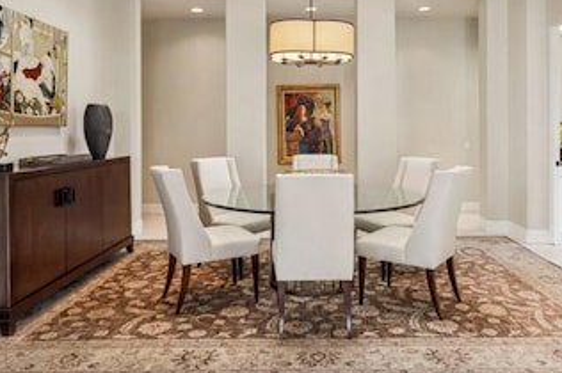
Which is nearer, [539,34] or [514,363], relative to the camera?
[514,363]

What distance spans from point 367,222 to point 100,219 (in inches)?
82.2

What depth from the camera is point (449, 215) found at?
10.7 ft

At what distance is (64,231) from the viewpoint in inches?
149

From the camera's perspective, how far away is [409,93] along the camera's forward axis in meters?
7.49

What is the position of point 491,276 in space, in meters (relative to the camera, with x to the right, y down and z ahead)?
(1.64, 0.68, 4.21)

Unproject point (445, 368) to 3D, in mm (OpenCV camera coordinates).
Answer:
(794, 861, 2657)

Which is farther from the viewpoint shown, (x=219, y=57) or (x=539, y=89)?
(x=219, y=57)

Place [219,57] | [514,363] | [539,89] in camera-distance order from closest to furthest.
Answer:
[514,363] < [539,89] < [219,57]

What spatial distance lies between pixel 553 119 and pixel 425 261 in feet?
9.47

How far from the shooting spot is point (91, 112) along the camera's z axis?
14.9 ft

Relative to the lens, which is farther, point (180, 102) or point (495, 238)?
point (180, 102)

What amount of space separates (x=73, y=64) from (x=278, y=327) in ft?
10.4

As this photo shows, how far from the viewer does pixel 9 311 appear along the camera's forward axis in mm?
3137

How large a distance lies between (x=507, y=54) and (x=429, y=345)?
3.89 meters

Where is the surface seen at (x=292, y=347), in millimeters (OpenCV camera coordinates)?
(69, 834, 2961)

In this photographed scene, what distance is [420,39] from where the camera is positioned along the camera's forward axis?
739 centimetres

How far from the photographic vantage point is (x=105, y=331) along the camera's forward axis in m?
3.26

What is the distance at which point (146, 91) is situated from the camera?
7.82 metres

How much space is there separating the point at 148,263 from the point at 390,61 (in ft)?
10.4

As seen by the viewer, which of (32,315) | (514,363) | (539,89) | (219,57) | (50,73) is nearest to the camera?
(514,363)

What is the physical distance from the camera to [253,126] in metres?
5.77

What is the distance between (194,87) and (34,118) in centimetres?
374
